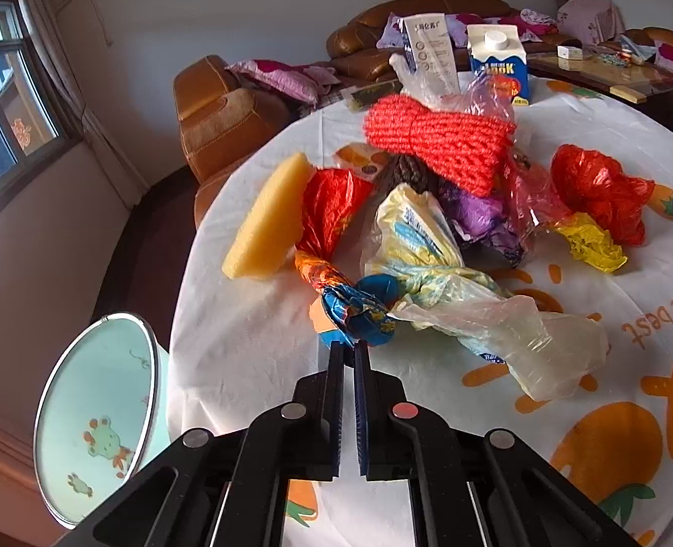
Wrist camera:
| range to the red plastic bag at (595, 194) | 5 inches |
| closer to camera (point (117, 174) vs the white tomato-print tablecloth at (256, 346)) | the white tomato-print tablecloth at (256, 346) |
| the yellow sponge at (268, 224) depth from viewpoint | 7 inches |
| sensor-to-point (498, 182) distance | 5 inches |
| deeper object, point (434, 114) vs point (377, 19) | point (377, 19) |
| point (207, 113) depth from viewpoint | 42 inches |
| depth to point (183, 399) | 6 inches |
